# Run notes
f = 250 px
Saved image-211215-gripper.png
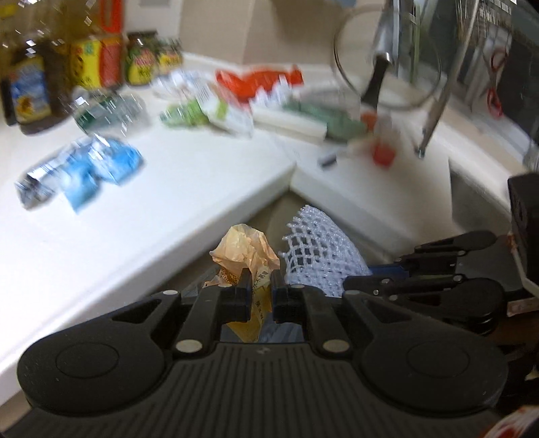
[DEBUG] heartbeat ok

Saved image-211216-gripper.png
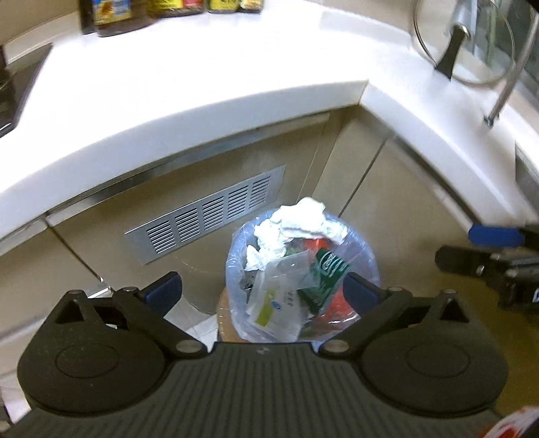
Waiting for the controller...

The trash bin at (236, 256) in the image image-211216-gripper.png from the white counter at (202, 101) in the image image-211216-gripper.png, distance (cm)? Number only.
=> 24.5
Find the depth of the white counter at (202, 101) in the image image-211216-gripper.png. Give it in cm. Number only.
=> 17.0
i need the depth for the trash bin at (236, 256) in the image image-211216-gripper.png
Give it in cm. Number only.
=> 36.5
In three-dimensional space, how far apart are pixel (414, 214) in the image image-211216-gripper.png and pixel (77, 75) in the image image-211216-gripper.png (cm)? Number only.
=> 47.0
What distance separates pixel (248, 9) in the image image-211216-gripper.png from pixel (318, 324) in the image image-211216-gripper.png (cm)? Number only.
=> 65.0
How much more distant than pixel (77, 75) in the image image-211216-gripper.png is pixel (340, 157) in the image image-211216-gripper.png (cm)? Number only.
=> 18.9
